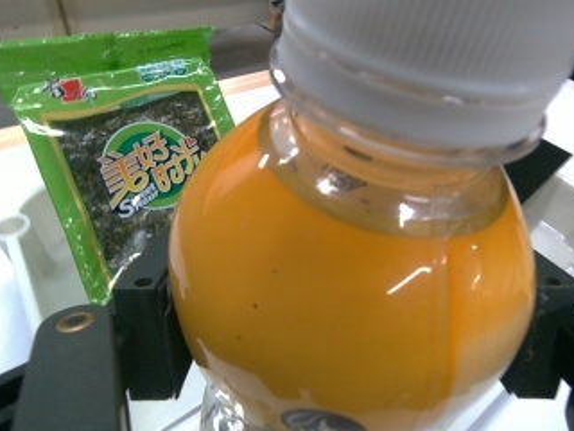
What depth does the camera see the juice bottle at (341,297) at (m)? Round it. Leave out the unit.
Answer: 0.06
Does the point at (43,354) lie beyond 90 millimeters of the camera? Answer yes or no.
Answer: No.
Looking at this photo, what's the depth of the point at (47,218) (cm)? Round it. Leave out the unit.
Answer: 21
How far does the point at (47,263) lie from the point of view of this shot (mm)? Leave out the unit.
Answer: 209
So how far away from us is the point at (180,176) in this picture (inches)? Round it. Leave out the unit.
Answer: 9
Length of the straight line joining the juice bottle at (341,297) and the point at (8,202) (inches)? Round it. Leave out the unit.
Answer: 10
